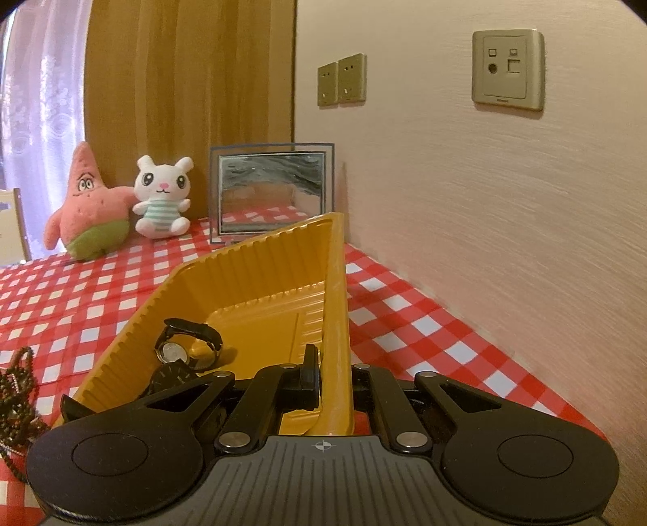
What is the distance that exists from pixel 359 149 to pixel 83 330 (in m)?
0.490

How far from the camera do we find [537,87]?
0.171 meters

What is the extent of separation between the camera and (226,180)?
47.5cm

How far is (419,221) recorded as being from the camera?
0.370 meters

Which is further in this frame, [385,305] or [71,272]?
[71,272]

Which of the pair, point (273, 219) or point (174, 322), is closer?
point (174, 322)

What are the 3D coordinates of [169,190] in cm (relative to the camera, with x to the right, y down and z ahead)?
(-30.5, -17.4, 52.4)

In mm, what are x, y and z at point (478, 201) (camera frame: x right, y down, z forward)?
(164, -80, 277)

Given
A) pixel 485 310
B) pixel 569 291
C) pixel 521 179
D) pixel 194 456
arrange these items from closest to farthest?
pixel 194 456 < pixel 569 291 < pixel 521 179 < pixel 485 310

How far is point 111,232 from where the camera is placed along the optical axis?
480mm

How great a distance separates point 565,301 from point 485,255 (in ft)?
0.339

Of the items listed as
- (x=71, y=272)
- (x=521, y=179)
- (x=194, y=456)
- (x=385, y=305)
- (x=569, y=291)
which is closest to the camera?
(x=194, y=456)

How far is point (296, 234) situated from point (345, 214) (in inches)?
10.79

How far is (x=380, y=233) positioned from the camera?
17.89 inches

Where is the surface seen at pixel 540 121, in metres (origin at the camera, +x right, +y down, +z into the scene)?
(0.192, -0.138, 0.186)

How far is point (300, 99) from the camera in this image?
1.994 ft

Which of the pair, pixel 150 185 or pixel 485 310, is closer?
pixel 485 310

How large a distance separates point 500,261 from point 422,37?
0.932ft

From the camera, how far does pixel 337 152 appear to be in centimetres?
52.0

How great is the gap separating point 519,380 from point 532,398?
2.5cm

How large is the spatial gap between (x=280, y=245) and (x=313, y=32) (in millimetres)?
532

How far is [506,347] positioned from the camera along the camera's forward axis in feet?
0.889

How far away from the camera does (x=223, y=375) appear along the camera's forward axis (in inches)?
3.37
